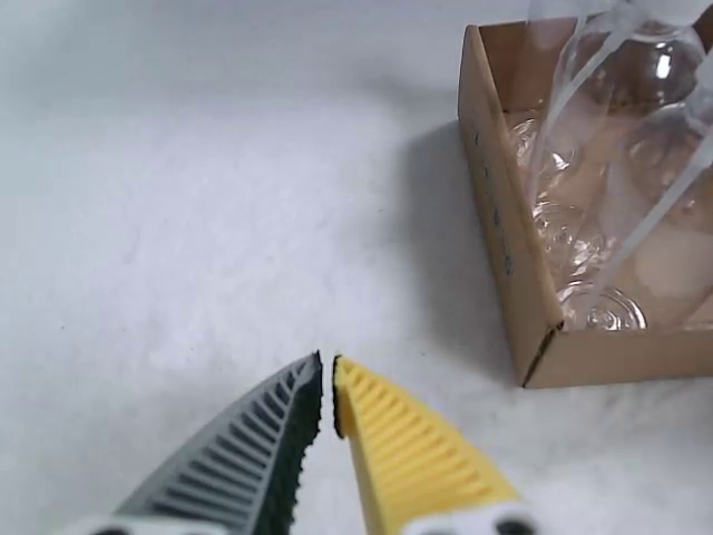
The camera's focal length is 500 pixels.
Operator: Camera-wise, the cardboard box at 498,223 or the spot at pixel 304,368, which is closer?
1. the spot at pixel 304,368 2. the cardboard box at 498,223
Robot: 1.
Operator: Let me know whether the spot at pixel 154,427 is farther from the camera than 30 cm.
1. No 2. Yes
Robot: 1.
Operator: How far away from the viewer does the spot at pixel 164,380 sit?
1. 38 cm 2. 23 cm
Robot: 2.
